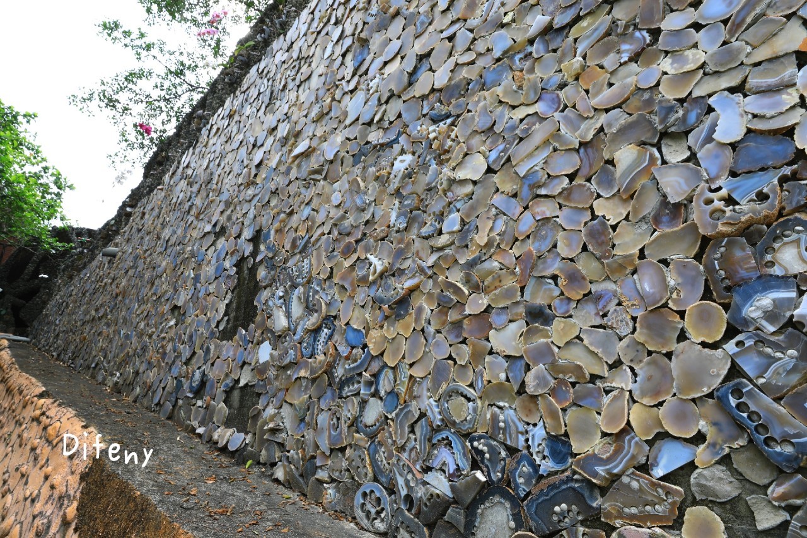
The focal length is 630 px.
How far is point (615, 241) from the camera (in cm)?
114.1
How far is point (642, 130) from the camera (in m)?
1.137
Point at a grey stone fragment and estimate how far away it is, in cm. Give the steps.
Position in the image: (714, 484)
Edge pixels: (690, 480), (741, 489)
Span in the image = √((741 - 690)² + (489 - 480)²) = 52 px
True span ≈ 7.8 cm
Distance = focal length × true span / span in the image = 630 × 7.8 / 52 = 94.5 cm
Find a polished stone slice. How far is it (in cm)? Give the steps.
Position in the image: (640, 501)
Edge pixels: (602, 502), (683, 498)
Span in the image = √((683 - 602)² + (502 - 498)²) = 81 px
True span ≈ 12.8 cm
Distance = focal length × true span / span in the image = 630 × 12.8 / 81 = 99.6 cm
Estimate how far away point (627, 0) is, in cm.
122.0
